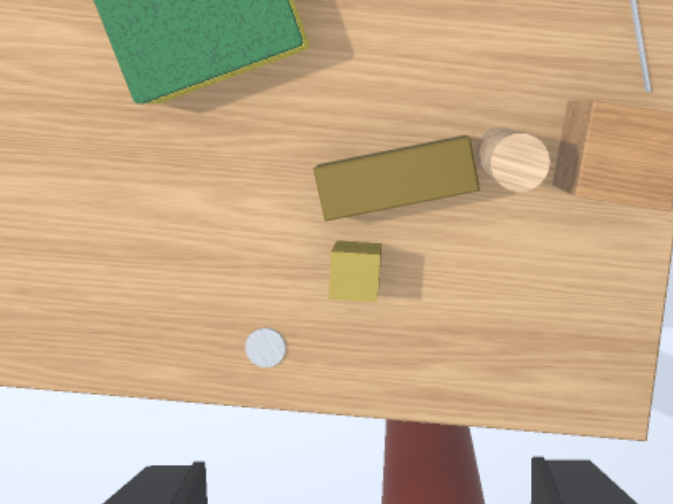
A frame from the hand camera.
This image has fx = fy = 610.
**Question:** Say the depth of the coin at [264, 347].
**Answer:** Around 0.385 m.

**Question:** Along the gripper's axis, how far is the block at [355, 271] ahead of the jaws?
**Answer:** Estimated 0.253 m.

**Question:** For the driver bit at [638, 33], what's the left/right correction for the gripper?
**Answer:** Probably 0.149 m right.

